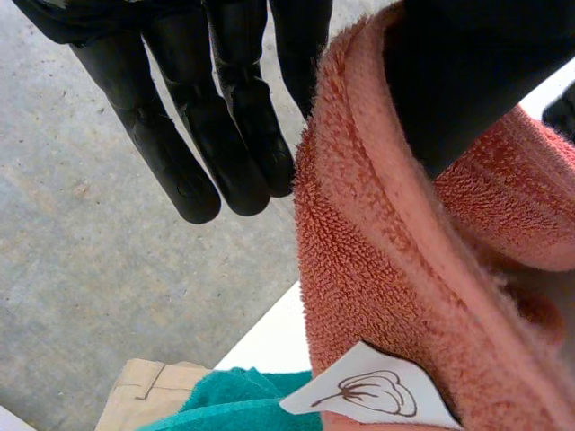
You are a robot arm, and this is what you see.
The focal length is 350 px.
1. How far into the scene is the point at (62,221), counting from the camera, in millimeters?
584 mm.
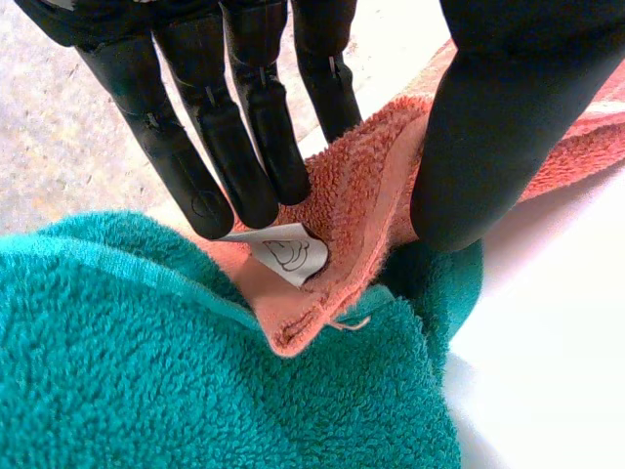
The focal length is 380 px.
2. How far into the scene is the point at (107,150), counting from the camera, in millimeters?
510 mm.
